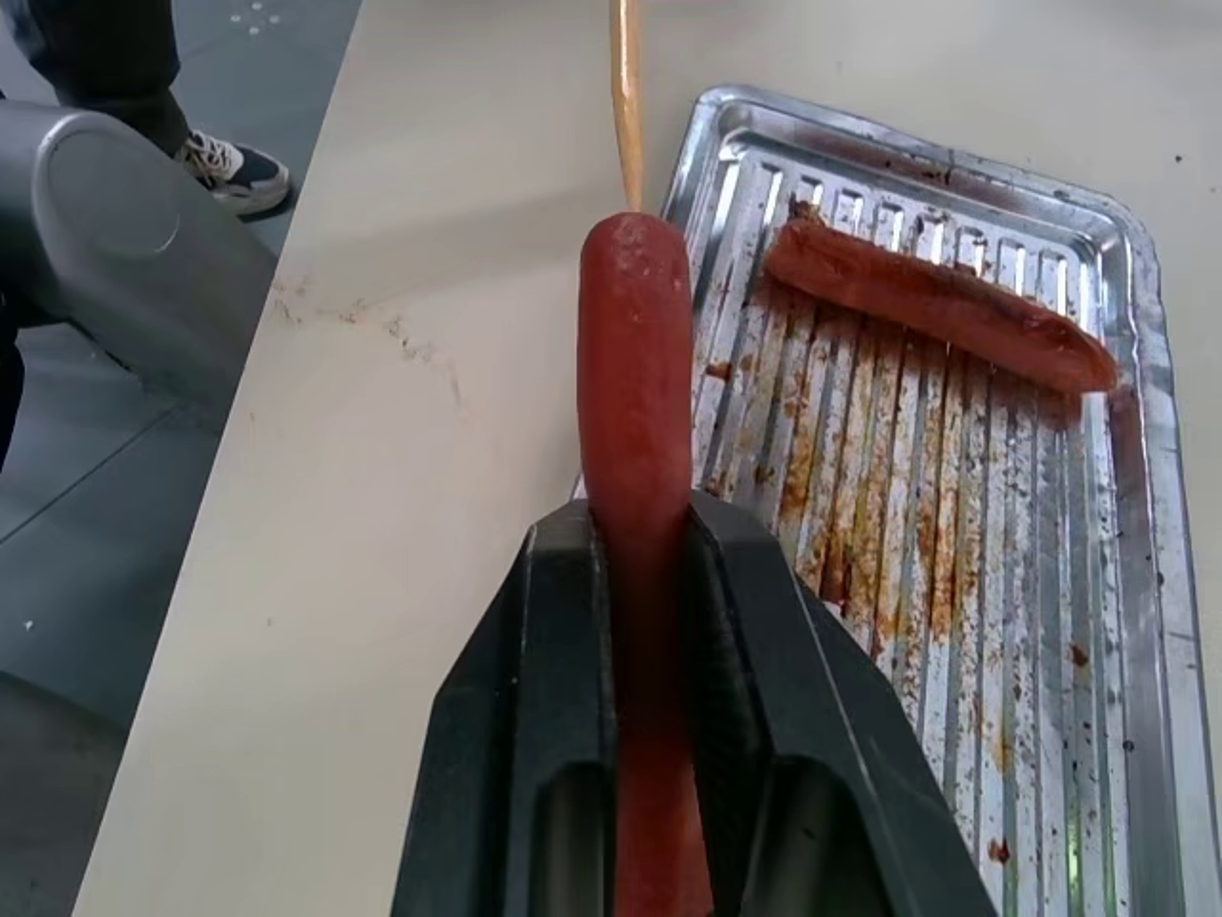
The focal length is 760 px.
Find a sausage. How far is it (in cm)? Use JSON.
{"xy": [948, 304], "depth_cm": 19.6}
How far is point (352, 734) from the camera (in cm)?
15.4
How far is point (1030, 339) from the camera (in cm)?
19.6
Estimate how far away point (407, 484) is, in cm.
17.8
